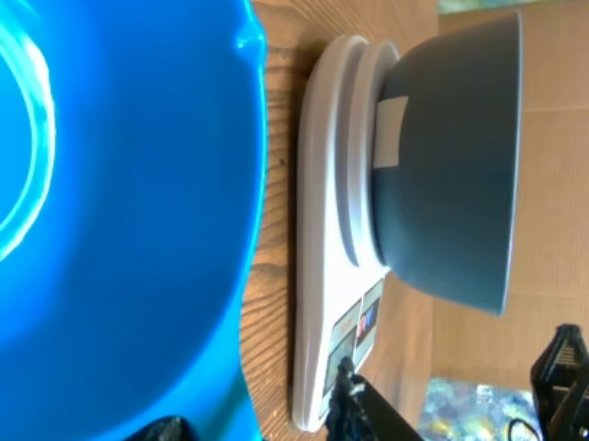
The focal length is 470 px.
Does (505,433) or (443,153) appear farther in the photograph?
(505,433)

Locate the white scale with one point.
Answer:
[324, 227]

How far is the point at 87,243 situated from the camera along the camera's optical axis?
4.38 inches

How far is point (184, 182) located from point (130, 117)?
2.1cm

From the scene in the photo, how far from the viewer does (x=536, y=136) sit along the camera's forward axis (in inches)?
38.08

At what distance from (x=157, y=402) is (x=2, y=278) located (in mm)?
47

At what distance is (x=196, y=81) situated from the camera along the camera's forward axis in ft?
0.36

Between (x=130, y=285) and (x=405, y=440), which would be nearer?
(x=405, y=440)

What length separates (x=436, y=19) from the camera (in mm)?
903

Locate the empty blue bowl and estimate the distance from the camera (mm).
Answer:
(141, 184), 116 mm

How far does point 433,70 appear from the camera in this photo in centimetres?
22.9

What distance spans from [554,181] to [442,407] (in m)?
0.56

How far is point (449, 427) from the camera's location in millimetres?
1104

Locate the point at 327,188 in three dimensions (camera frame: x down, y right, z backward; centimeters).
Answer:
(-1.6, 1.6, -23.4)

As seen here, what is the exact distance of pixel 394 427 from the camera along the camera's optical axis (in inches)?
2.76

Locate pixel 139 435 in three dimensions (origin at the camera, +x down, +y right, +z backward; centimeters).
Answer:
(3.1, -2.2, -6.5)

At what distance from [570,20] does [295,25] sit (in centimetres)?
91.4

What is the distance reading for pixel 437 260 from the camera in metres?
0.23

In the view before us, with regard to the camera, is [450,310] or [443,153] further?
[450,310]
